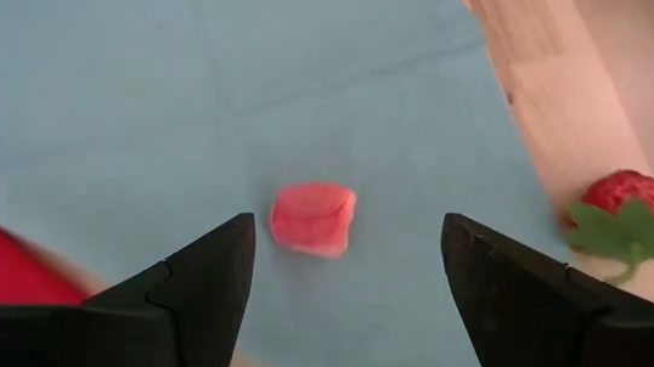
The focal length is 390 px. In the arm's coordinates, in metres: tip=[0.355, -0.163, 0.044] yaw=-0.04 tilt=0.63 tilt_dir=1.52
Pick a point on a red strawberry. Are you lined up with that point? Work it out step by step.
Red strawberry: at (629, 204)
Where the gripper would land if lowered straight down: (335, 239)
Gap right in the picture: about 0.100 m
Gap up in the picture: about 0.011 m
Picture right, in the arm's axes = (cos(yaw), sin(yaw)) = (cos(-0.04), sin(-0.04)) = (0.999, -0.040)
Picture up, in the arm's axes = (-sin(yaw), cos(yaw)) = (0.040, 0.999)
Move = gap right * picture right + gap up * picture up = 0.100 * (0.999, -0.040) + 0.011 * (0.040, 0.999) = (0.100, 0.007) m
Target = tip + move = (0.355, -0.163) + (0.100, 0.007) = (0.455, -0.156) m
Length of the move = sqrt(0.100^2 + 0.007^2) = 0.100 m
Lined up (within 0.02 m)? 0.100 >= 0.02, so no
